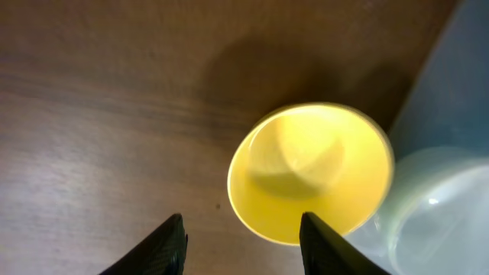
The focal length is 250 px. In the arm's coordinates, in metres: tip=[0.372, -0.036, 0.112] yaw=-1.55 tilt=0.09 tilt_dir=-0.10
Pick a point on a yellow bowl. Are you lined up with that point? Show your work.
Yellow bowl: at (313, 163)
Going straight down, the gripper lands at: (243, 125)
Error right in the image ~ 0.063 m
Error up in the image ~ -0.035 m
Image right, in the arm's axes = (cos(yaw), sin(yaw)) = (cos(-1.55), sin(-1.55)) = (0.021, -1.000)
Image up, in the arm's axes = (-sin(yaw), cos(yaw)) = (1.000, 0.021)
Move = error right * image right + error up * image up = 0.063 * (0.021, -1.000) + (-0.035) * (1.000, 0.021) = (-0.034, -0.064) m
Target = tip + move = (0.372, -0.036) + (-0.034, -0.064) = (0.338, -0.100) m
Distance to move = sqrt((-0.034)**2 + (-0.064)**2) = 0.072 m
Lined up (within 0.02 m)? 0.072 >= 0.02, so no
